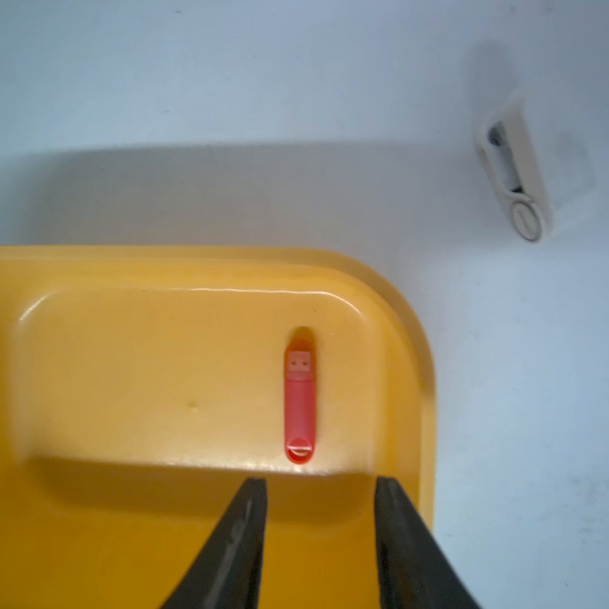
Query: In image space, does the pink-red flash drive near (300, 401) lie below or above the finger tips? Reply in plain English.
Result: The pink-red flash drive near (300, 401) appears above the finger tips in the image.
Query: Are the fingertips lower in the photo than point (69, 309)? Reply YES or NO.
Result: YES.
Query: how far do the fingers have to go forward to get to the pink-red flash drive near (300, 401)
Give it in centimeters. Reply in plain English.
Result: Looking down the gripper's axis, the fingertips are behind the pink-red flash drive near (300, 401) by 8.0 cm.
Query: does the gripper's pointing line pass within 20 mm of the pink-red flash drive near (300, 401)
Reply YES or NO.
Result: NO.
